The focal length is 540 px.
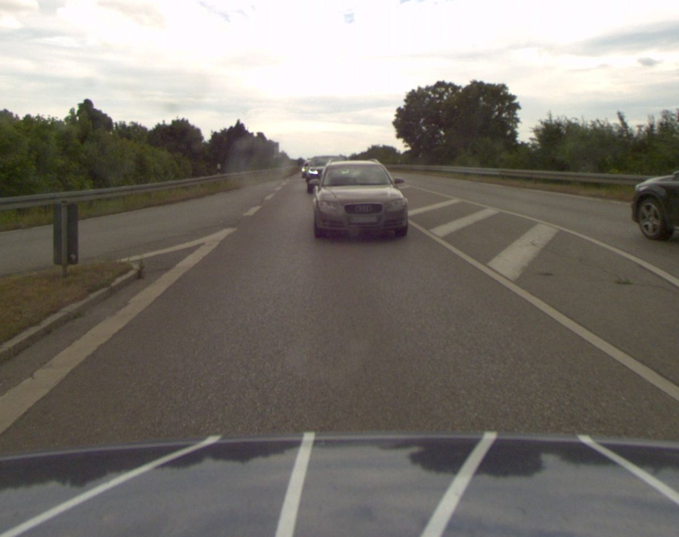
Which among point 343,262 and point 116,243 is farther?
point 116,243

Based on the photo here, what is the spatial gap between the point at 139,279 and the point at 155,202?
13291 mm

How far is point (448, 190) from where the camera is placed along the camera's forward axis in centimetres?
2333

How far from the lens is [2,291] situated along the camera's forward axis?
6364mm

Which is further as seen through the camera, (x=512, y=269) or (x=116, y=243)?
(x=116, y=243)

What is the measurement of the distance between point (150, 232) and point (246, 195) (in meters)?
11.7

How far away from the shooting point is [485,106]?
50.4 meters

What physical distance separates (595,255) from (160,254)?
7161 millimetres

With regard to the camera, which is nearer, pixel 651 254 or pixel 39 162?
pixel 651 254

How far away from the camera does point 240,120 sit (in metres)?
69.8

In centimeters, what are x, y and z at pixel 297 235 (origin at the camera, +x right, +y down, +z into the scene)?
(-91, -72, 1136)

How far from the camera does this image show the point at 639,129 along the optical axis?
2127cm

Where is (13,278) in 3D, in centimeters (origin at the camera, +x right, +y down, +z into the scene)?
(-480, 13, 777)

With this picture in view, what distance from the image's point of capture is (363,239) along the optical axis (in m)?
10.6

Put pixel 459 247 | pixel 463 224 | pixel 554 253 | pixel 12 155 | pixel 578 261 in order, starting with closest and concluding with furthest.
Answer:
pixel 578 261 < pixel 554 253 < pixel 459 247 < pixel 463 224 < pixel 12 155

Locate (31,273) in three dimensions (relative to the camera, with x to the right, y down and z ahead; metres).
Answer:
(-4.74, 0.06, 8.12)

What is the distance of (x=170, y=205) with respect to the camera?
64.6ft

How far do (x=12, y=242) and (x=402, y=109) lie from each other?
51260mm

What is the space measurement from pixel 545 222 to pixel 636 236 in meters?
2.32

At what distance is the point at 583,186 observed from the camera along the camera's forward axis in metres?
22.8

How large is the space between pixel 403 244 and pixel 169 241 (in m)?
4.78

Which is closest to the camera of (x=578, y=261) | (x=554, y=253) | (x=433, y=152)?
(x=578, y=261)

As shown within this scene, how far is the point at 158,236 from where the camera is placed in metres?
11.6
